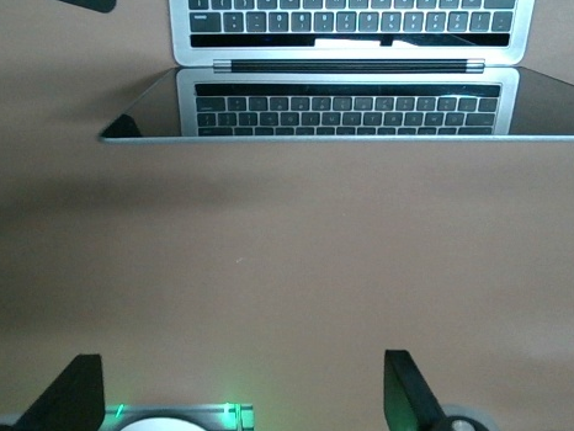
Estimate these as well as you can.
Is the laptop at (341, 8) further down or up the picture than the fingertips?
up

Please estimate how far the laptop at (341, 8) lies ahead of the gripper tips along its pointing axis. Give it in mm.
246

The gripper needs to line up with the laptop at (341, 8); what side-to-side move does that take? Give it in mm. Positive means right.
64

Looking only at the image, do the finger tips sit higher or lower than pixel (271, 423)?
higher

